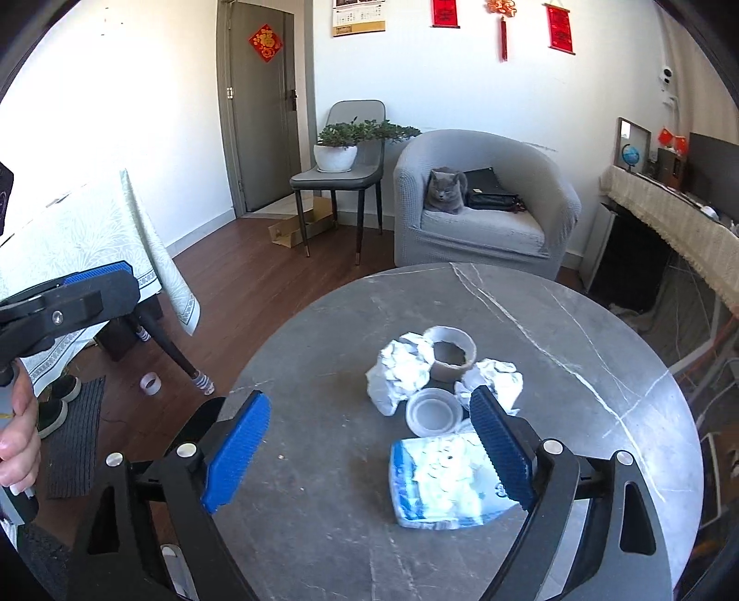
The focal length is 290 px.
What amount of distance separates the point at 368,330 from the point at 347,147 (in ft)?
4.02

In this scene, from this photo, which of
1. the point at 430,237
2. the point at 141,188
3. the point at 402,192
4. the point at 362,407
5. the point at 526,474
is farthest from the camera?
the point at 141,188

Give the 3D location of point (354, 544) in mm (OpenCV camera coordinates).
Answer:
(-9, 137, 125)

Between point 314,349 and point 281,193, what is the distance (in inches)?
104.94

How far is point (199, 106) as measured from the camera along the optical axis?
54.57 inches

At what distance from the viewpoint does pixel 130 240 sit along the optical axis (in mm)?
406

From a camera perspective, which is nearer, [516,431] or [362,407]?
[516,431]

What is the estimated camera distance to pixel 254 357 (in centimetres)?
24.5

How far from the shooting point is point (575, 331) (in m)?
0.26

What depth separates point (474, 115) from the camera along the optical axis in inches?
45.42

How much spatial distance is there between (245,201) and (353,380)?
95.31 inches

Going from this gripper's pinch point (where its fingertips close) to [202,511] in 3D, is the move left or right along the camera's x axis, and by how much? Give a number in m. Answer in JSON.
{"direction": "left", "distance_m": 0.040}

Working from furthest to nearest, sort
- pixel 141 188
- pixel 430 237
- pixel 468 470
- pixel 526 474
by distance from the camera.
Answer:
pixel 141 188, pixel 430 237, pixel 468 470, pixel 526 474

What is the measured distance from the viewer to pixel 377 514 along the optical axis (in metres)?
0.14

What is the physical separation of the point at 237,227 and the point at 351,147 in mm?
1214

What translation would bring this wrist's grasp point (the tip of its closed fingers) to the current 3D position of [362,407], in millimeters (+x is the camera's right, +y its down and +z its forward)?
(-6, 36, 76)

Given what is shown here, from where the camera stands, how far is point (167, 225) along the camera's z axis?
157.2 centimetres

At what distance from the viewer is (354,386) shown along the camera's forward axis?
221mm

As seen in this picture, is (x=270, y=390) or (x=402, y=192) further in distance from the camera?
(x=402, y=192)

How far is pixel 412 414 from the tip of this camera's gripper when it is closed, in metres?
0.08

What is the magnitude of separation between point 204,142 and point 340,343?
222.3cm

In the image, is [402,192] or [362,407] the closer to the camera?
[362,407]

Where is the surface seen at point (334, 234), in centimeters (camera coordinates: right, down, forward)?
(-21.7, -48.9, 173.9)

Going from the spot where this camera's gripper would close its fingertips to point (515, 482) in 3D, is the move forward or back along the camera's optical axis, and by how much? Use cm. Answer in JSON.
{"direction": "back", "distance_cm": 6.4}

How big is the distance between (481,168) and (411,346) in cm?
136.0

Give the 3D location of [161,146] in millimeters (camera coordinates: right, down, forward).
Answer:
(-1398, -1112, 1281)

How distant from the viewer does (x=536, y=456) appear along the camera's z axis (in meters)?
0.07
